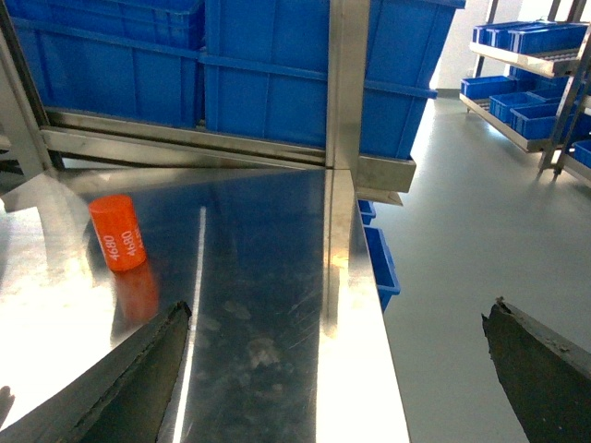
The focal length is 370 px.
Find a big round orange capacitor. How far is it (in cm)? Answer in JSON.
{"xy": [114, 217], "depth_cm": 42.2}
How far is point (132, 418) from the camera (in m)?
0.078
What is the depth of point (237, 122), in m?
0.795
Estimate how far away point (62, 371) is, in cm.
32.9
